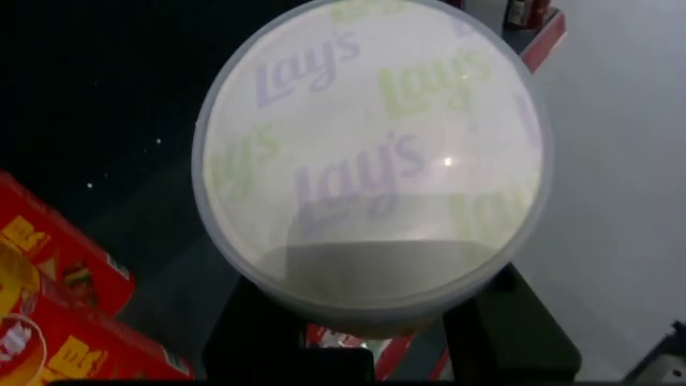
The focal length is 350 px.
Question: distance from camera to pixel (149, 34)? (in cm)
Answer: 42cm.

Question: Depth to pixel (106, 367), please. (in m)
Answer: 0.19m.

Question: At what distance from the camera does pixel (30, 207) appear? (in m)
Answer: 0.26m.

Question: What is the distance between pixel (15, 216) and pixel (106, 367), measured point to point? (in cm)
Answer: 14cm.

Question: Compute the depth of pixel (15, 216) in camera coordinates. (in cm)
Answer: 25cm.

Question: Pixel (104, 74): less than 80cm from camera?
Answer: Yes.

